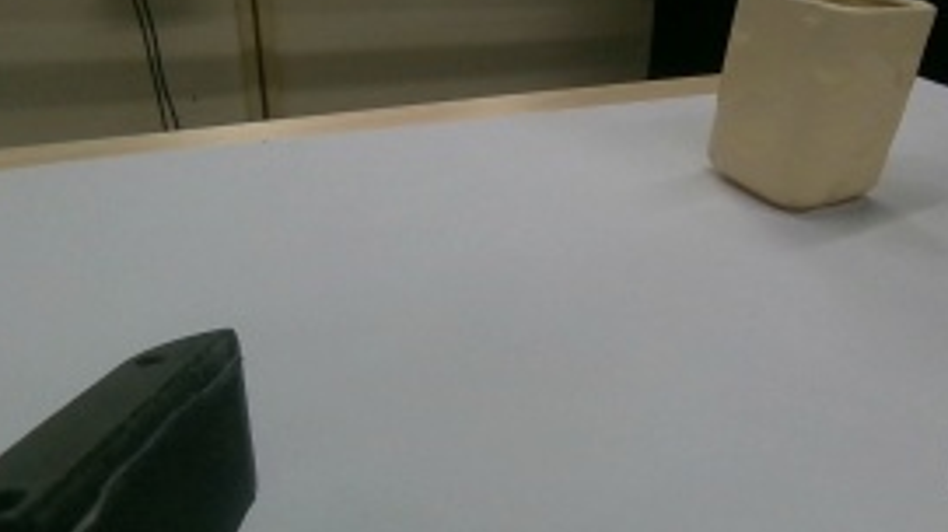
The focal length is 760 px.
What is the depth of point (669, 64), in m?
1.532
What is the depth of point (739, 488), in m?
0.237
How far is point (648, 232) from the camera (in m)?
0.383
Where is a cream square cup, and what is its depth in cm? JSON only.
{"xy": [823, 54], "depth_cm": 37.1}
